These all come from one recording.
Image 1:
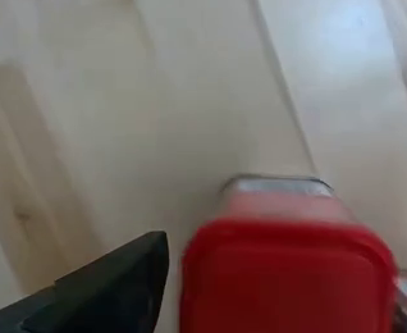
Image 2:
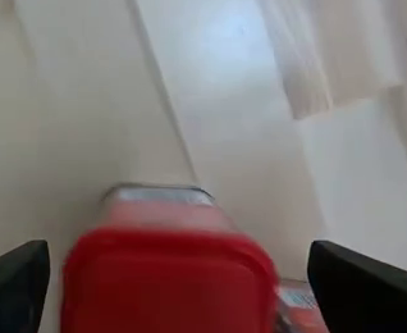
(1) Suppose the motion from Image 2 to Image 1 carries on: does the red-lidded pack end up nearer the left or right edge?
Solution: Right
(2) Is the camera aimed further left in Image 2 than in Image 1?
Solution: No
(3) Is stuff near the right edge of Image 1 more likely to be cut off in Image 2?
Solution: No
